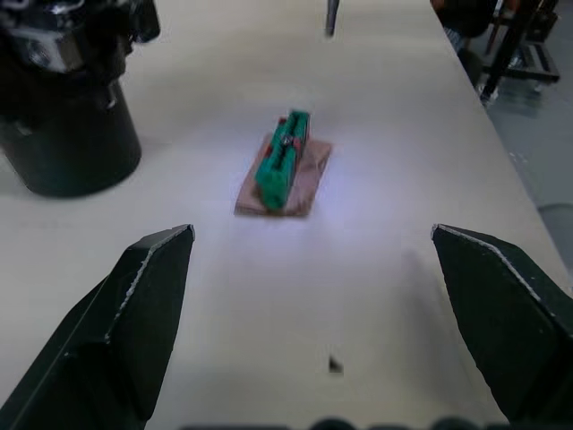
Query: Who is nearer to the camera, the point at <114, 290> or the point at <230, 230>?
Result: The point at <114, 290>.
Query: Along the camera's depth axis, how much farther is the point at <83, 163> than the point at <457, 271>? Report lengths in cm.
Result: 3.5 centimeters.
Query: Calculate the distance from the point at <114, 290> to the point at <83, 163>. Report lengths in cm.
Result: 7.7 centimeters.
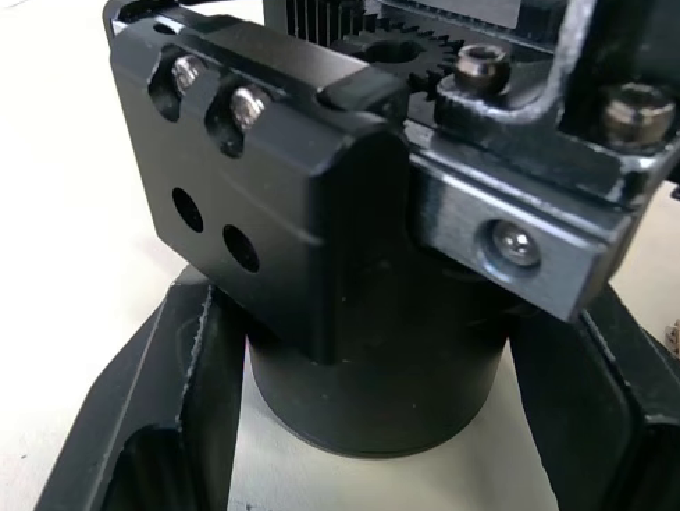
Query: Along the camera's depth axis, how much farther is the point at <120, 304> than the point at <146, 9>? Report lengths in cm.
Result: 4.9 centimeters.
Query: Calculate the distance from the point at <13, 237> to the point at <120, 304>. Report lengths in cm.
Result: 3.6 centimeters.
